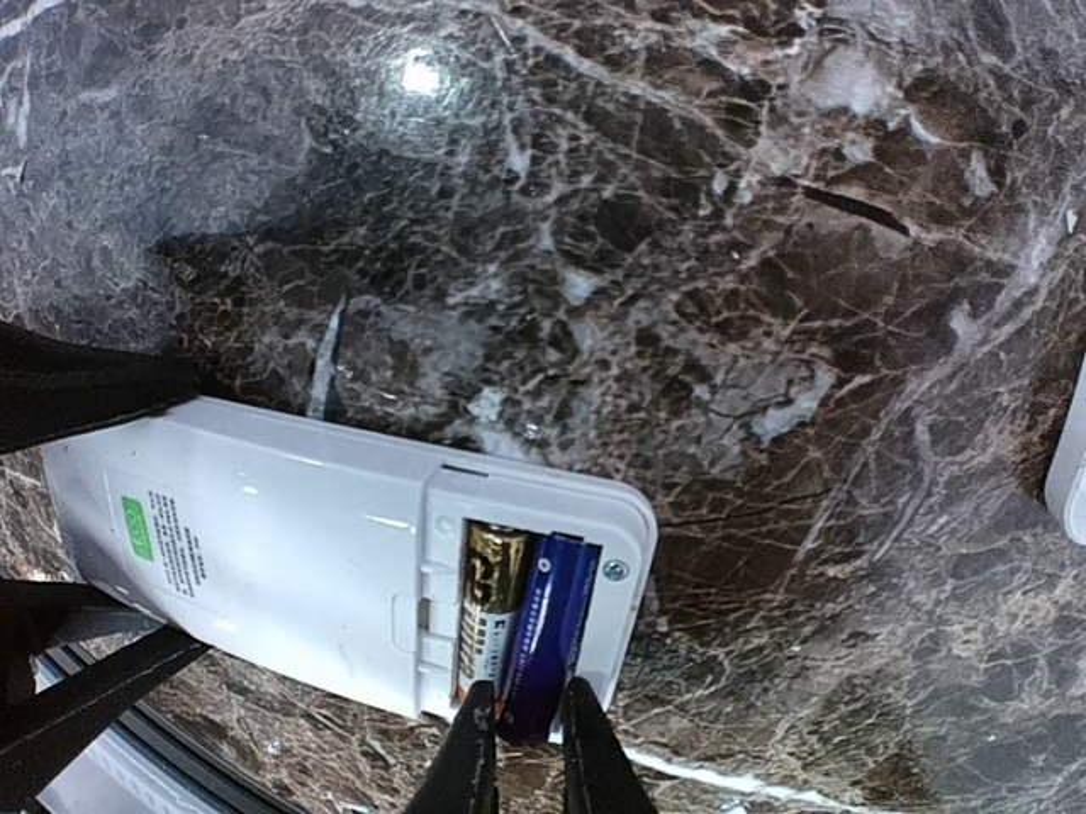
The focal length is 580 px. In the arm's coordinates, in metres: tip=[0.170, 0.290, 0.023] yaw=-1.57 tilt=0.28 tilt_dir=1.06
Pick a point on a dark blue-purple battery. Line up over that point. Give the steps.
Dark blue-purple battery: pixel (564, 568)
Going straight down, the gripper lands at: (548, 648)
Gap right in the picture ≈ 0.005 m
Gap up in the picture ≈ 0.029 m
Picture right, in the arm's axes = (cos(yaw), sin(yaw)) = (cos(-1.57), sin(-1.57)) = (0.001, -1.000)
Picture up, in the arm's axes = (-sin(yaw), cos(yaw)) = (1.000, 0.001)
Move = gap right × picture right + gap up × picture up = 0.005 × (0.001, -1.000) + 0.029 × (1.000, 0.001) = (0.029, -0.005) m
Goal = tip + move = (0.170, 0.290) + (0.029, -0.005) = (0.199, 0.285) m
Length of the move = √(0.029² + (-0.005)²) = 0.029 m
Already lined up (within 0.02 m)? 0.029 ≥ 0.02, so no
